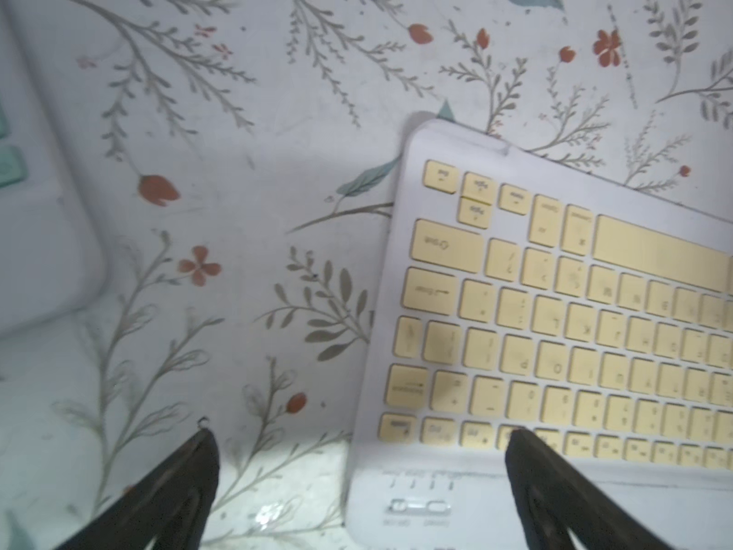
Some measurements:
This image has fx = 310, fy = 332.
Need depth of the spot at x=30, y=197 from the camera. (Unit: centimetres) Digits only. 9.1
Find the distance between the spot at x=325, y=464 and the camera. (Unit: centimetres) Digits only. 10.7
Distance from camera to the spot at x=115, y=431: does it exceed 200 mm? No
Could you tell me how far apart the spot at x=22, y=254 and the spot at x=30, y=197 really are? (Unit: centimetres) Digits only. 1.6
